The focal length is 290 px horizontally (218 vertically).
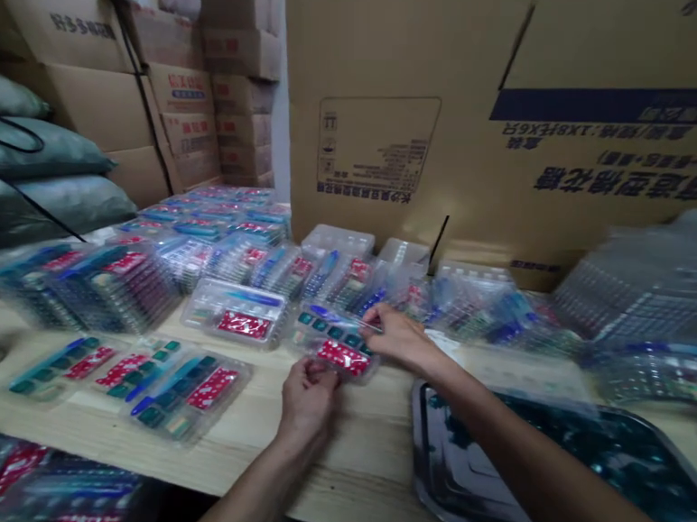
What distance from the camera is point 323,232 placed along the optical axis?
0.698 m

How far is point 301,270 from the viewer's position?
63.2 centimetres

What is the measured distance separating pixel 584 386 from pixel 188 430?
572 mm

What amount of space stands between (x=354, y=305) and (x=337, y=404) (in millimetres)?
212

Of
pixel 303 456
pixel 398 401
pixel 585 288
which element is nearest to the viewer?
pixel 303 456

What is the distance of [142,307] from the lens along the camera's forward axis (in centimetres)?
47.8

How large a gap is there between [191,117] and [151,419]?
183.7 cm

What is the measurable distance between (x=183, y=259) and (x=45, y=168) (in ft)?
2.233

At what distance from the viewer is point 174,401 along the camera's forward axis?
354 mm

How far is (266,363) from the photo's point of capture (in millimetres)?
460

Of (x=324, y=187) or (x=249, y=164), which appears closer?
(x=324, y=187)

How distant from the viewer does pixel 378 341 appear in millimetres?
337

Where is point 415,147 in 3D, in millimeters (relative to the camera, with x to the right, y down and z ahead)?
(128, -298, 611)

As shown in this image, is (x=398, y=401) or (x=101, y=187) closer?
(x=398, y=401)

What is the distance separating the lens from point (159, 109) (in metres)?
1.290

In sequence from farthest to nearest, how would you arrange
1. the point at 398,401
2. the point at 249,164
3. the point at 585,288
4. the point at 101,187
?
the point at 249,164, the point at 101,187, the point at 585,288, the point at 398,401

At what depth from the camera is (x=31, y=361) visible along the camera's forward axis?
1.338 feet

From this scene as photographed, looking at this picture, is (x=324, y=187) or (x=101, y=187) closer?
(x=324, y=187)

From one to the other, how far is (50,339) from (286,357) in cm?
47.2

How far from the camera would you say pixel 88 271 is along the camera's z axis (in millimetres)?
417

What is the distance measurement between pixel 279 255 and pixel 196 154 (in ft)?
5.030

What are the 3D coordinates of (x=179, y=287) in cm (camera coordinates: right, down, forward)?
(-37.9, 7.8, 59.3)

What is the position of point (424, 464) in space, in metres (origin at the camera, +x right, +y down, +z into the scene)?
(0.090, 0.322, 0.341)
